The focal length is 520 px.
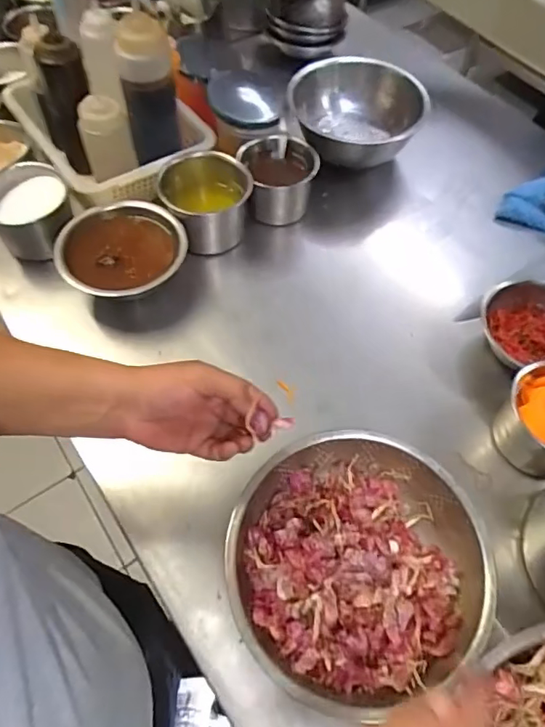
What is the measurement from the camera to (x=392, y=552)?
0.551m

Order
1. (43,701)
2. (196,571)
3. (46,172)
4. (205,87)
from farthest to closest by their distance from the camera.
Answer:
1. (205,87)
2. (46,172)
3. (196,571)
4. (43,701)

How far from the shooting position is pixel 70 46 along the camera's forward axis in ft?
2.385

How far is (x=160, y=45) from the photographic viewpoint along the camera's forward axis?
2.242ft

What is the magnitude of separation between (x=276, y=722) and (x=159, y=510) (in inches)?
9.62

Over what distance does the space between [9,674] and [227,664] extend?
0.297 m

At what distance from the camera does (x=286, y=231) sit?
0.848 meters

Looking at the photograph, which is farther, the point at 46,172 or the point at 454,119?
the point at 454,119

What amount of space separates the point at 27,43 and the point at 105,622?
78.7 cm

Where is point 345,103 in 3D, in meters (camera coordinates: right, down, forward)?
(0.137, -0.488, 0.937)

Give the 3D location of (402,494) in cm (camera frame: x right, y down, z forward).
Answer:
(14.7, 14.7, 58.9)

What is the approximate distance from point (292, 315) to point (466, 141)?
479 mm

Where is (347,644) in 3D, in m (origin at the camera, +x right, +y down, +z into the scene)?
(0.069, 0.254, 0.484)

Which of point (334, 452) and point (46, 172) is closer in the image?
point (334, 452)

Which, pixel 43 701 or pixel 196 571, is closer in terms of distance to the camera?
pixel 43 701

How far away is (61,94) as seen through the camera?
30.71 inches

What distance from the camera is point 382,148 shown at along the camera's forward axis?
2.659 ft

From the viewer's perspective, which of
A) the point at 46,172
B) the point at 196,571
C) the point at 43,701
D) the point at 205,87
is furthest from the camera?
the point at 205,87

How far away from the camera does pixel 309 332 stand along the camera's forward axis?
2.506 ft

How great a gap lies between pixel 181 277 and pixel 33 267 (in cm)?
23.0

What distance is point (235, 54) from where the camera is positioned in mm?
948

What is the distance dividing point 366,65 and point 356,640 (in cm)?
90.8

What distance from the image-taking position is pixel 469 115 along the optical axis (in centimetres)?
96.7
